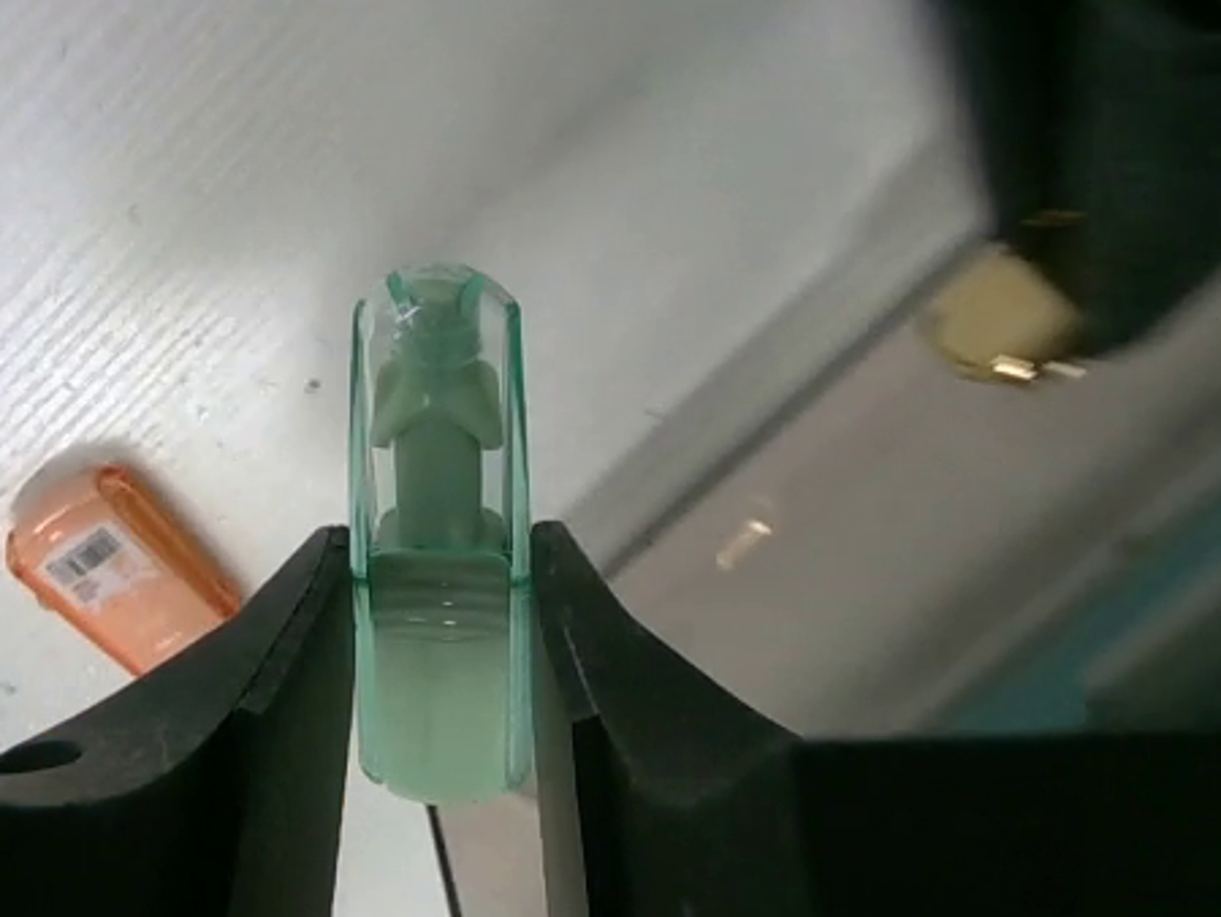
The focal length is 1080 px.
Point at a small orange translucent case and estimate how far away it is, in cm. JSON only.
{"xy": [101, 552], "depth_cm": 19.8}
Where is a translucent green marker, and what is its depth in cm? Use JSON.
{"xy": [438, 389], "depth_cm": 14.0}
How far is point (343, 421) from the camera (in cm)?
21.2
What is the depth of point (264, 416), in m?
0.207
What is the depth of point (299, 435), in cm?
21.1
